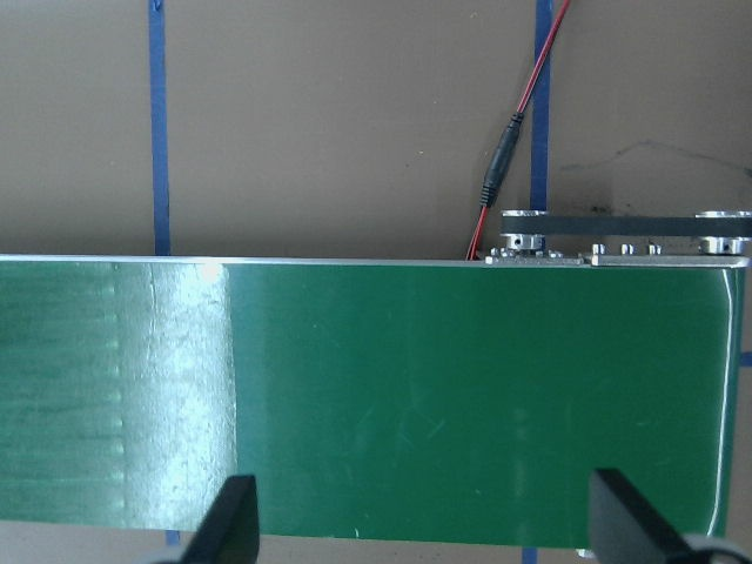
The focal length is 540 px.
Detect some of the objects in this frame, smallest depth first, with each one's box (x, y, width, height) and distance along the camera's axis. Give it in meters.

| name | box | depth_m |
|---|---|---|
| green conveyor belt | [0, 260, 744, 286] | 0.289 |
| black cable connector | [481, 113, 43, 95] | 0.333 |

